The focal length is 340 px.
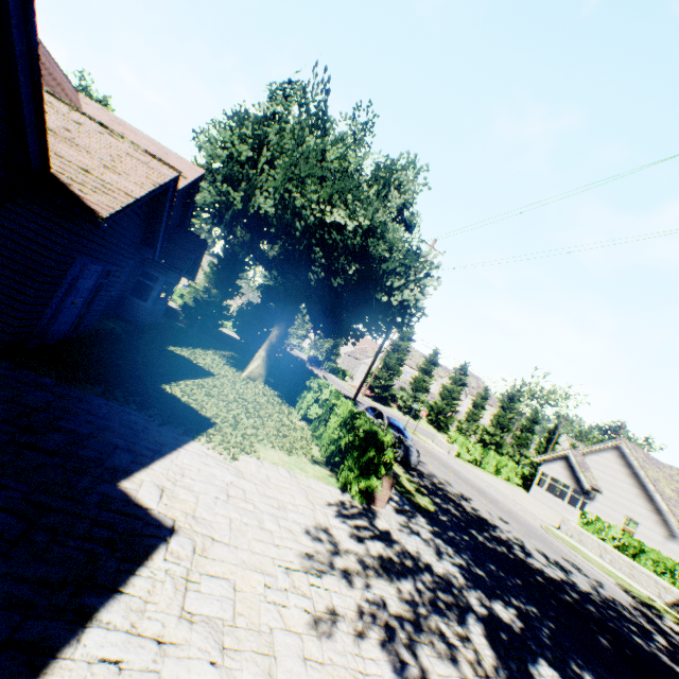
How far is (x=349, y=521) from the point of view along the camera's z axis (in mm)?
7059

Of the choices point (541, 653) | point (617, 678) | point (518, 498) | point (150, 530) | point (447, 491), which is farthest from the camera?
point (518, 498)

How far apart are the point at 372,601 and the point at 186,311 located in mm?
21685

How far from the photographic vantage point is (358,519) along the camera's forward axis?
24.2 ft

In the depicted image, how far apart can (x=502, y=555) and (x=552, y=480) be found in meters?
28.0

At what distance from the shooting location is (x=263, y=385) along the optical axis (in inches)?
667

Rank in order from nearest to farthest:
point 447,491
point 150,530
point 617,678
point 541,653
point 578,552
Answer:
1. point 150,530
2. point 541,653
3. point 617,678
4. point 447,491
5. point 578,552

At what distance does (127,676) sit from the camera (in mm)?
2576

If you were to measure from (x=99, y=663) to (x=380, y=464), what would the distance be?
678 cm

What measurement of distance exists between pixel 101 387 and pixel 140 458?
111 inches

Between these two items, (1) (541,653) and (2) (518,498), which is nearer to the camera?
(1) (541,653)

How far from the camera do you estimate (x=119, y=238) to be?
29.8 ft

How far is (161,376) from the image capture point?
10.1m

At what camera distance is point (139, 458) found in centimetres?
544

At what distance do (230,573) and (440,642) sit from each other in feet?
10.4

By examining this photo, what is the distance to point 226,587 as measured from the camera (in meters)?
3.85

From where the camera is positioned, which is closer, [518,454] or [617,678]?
[617,678]

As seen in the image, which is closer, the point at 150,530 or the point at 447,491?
the point at 150,530

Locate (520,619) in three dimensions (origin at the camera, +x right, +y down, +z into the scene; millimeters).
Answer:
(3455, 5339, 6484)

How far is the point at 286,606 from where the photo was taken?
402 cm

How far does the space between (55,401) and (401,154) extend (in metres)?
18.6

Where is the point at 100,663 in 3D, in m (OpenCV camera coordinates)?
(-1.81, 2.45, 2.57)

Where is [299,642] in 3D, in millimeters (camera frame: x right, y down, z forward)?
(-425, 3234, 3625)
